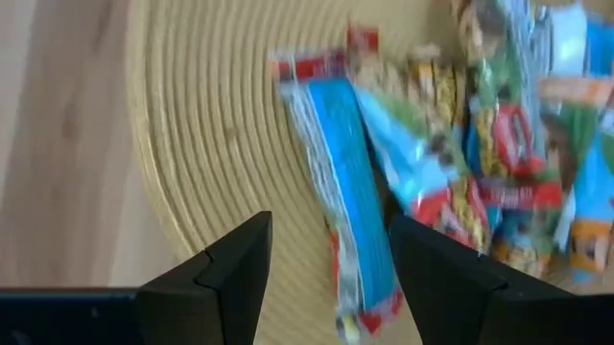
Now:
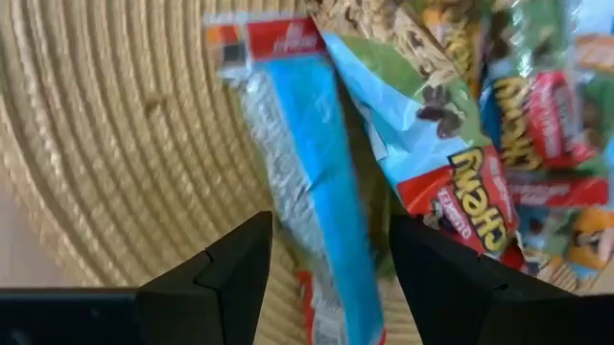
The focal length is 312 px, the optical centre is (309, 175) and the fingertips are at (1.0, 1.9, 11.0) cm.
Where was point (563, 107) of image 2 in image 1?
[520, 131]
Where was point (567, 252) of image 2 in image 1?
[565, 256]
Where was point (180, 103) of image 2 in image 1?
[248, 135]
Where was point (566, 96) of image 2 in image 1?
[522, 123]
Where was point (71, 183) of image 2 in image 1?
[180, 185]
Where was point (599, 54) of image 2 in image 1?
[565, 90]
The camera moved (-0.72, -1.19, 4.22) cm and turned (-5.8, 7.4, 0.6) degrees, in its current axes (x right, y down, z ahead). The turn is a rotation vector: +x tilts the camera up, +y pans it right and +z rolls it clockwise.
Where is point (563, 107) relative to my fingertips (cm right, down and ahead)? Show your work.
Match in image 1: (520, 131)
Lens distortion: small
Without the rotation = (520, 131) rotated by (5.8, -7.4, -0.6) degrees = (468, 101)
Shift in x = 468 - 563 = -95 px
Pixels from centre = 468 - 309 = 159 px
Depth = (focal length * move right - pixels from centre * move ahead) / shift = (312 * (-0.72) - 159 * 4.22) / (-95) = (-224.64 - 670.98) / (-95) = -895.62 / (-95) = 9.4 cm
Right of the camera = (x - centre x) * depth / focal length = (563 - 309) * 9.4 / 312 = 7.7 cm
Down from the camera = (y - centre y) * depth / focal length = (107 - 175) * 9.4 / 312 = -2.0 cm
From the fingertips = (right, down, depth) - fingertips = (7.7, -2.0, 9.4) - (1.0, 1.9, 11.0) = (6.7, -3.9, -1.6) cm
Would closing now pinch that exact spot? no
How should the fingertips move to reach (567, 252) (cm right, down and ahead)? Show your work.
Match in image 1: (565, 256)
Lens distortion: small
Without the rotation = (565, 256) rotated by (5.8, -7.4, -0.6) degrees = (500, 215)
Shift in x = 500 - 567 = -67 px
Pixels from centre = 500 - 309 = 191 px
Depth = (focal length * move right - pixels from centre * move ahead) / shift = (312 * (-0.72) - 191 * 4.22) / (-67) = (-224.64 - 806.02) / (-67) = -1030.66 / (-67) = 15.4 cm
Right of the camera: about 12.9 cm
Down from the camera: about 3.9 cm
From the fingertips = (right, down, depth) - fingertips = (12.9, 3.9, 15.4) - (1.0, 1.9, 11.0) = (11.9, 2.0, 4.4) cm
Would closing now pinch that exact spot? no
